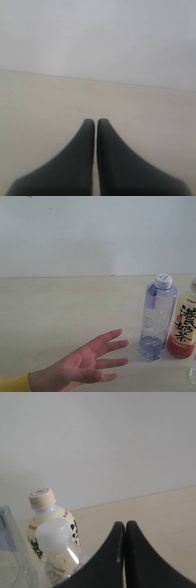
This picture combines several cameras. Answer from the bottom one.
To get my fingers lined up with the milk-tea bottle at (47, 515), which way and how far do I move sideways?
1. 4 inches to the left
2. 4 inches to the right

1

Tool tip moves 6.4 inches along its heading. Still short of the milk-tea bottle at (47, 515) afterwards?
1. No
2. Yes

1

